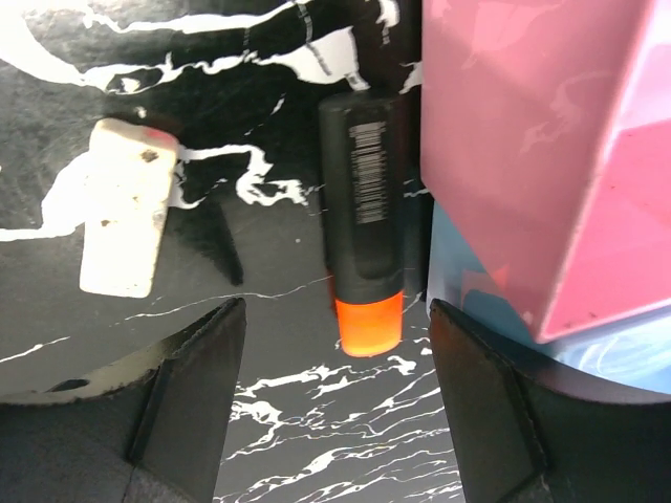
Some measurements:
**Please find the distance between the black-bodied orange highlighter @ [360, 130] and the gripper's fingertips. Round it.**
About 6cm.

**What left-right shift would put the TCP in line with the small cream block? Round it.**
That's 5cm to the left.

**How far does the camera sit from the small cream block? Round it.**
That's 11cm.

